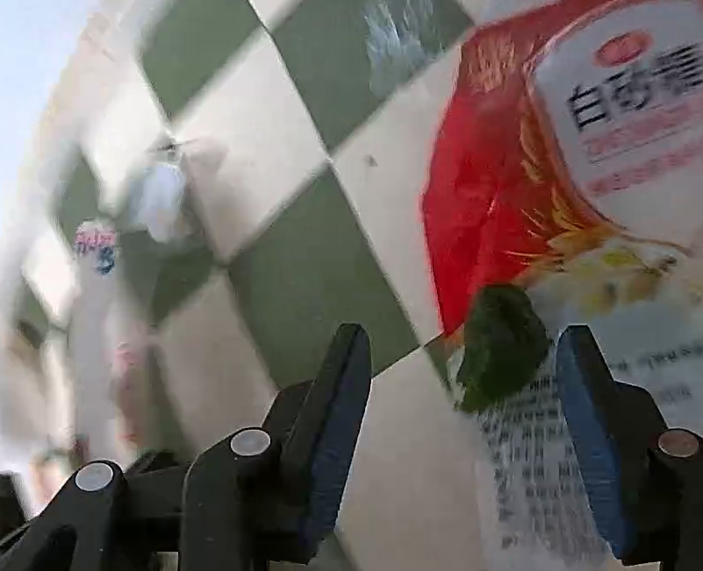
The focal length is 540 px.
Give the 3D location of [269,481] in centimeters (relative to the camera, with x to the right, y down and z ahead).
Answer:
(-1.4, 3.0, 7.9)

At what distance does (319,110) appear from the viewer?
19.5cm

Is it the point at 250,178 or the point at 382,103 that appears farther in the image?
the point at 250,178

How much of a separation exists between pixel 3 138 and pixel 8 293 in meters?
0.158

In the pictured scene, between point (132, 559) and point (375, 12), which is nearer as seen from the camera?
point (132, 559)

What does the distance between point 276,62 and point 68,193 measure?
20.5 centimetres

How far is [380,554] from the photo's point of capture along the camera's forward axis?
0.188 m

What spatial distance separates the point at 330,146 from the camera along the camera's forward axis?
0.193 m

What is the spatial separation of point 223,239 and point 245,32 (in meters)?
0.092

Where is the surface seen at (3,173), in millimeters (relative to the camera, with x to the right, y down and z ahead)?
(-267, -68, 337)

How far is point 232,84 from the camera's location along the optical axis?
22.4 cm

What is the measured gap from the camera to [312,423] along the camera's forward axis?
0.088 meters

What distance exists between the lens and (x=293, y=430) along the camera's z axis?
0.087 m

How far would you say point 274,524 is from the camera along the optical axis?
7.3cm

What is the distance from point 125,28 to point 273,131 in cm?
15.1

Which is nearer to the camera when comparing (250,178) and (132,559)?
(132,559)

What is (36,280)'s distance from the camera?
1.203ft
